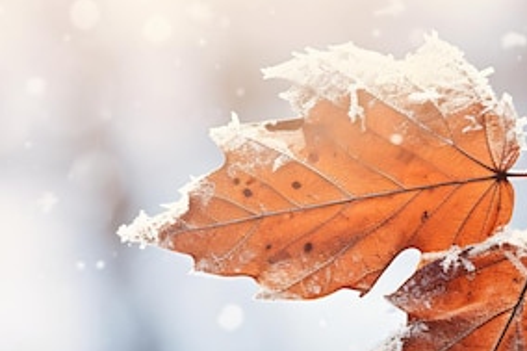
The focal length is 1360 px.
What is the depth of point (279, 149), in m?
0.285
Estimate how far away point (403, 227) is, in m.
0.291
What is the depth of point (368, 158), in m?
0.285
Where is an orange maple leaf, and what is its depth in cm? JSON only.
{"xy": [349, 175], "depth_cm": 28.5}
